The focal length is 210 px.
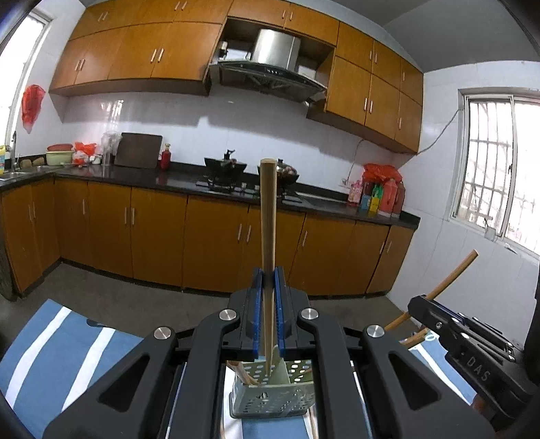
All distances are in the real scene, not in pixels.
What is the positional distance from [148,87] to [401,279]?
2.89 m

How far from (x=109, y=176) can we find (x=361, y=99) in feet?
6.59

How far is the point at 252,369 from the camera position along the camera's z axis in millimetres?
250

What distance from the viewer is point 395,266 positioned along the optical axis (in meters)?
1.76

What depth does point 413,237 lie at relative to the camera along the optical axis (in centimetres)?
170.3

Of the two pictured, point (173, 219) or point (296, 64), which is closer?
point (173, 219)

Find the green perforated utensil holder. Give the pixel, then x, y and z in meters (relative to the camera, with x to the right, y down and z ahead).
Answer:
(272,398), at (0.004, 0.237, 0.205)

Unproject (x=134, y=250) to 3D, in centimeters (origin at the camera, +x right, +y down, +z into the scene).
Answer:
(-92.7, 21.3, 123.0)

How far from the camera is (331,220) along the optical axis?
146.0 centimetres

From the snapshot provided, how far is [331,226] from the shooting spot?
1474mm

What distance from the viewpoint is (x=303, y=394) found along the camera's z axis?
0.21 metres

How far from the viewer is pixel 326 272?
159.2 cm

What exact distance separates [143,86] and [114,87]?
0.997 ft

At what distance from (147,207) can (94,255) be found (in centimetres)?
64.3

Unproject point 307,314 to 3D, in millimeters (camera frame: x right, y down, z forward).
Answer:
(14, 36, 74)

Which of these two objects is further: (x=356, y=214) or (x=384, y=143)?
(x=384, y=143)

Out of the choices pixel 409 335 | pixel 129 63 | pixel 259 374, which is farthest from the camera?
pixel 409 335

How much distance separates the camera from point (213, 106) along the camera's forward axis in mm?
1592

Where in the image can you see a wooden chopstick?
[268, 216]
